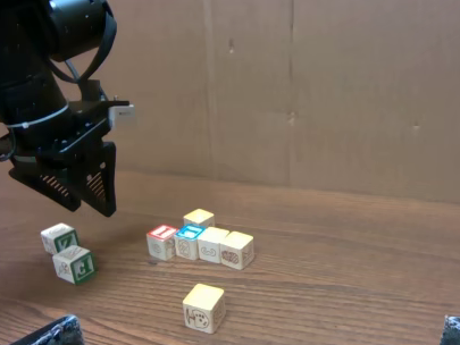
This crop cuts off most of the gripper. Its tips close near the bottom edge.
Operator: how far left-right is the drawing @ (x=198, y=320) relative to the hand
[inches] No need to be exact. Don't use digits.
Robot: two inches left
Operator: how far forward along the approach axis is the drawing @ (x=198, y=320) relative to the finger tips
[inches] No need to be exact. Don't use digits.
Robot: eight inches
